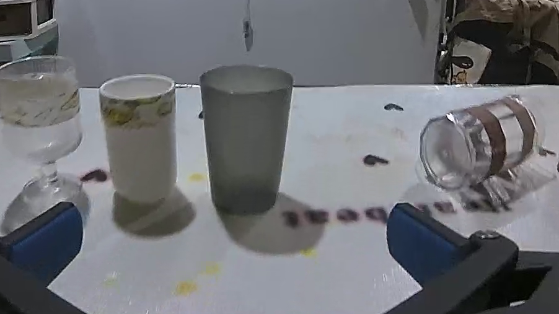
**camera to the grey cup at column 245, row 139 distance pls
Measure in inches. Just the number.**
14.0

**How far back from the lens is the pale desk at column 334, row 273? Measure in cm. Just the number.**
30.5

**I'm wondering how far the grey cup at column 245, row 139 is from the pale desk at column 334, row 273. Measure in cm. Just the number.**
12.2

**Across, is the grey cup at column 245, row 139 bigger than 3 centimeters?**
yes

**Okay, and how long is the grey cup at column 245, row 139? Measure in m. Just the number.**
0.126

